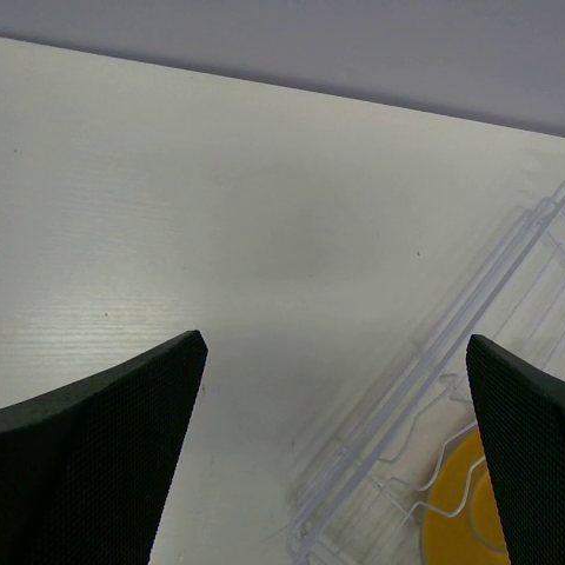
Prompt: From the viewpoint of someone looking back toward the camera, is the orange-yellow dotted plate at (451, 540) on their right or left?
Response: left

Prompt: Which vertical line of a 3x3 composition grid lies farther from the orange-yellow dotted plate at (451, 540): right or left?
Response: left

